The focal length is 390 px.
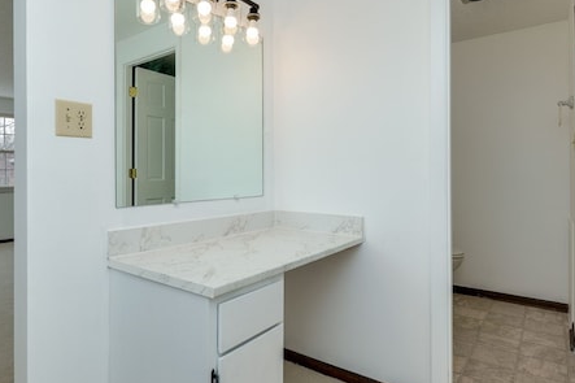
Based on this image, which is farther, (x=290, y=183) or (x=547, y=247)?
(x=547, y=247)

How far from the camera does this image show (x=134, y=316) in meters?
1.33

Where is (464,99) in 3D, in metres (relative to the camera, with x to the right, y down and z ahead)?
(1.53, -0.81, 3.50)

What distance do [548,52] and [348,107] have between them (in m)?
2.11

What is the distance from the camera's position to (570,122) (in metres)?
2.93

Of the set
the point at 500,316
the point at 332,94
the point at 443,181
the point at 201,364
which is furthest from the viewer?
the point at 500,316

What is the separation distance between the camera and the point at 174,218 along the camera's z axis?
167 cm

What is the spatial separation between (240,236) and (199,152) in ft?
1.55

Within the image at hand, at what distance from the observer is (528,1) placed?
2669 millimetres

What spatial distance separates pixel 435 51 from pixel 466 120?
6.54ft

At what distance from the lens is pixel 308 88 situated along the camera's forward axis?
7.03ft

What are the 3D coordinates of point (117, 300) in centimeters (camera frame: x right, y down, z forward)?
(-63, 40, 139)

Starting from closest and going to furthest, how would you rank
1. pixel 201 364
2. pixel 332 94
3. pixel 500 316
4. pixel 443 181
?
pixel 201 364 < pixel 443 181 < pixel 332 94 < pixel 500 316

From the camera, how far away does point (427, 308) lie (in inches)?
71.5

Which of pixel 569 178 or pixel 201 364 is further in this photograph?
pixel 569 178

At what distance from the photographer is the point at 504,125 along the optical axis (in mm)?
3320

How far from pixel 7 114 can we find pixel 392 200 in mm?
6055

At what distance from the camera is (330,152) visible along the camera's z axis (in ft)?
6.79

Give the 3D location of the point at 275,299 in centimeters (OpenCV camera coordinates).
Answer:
(-5, 38, 138)

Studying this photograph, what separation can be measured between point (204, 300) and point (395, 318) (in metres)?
1.12

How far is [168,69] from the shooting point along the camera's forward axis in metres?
1.65

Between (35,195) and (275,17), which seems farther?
(275,17)

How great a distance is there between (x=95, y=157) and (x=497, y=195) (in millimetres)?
3160
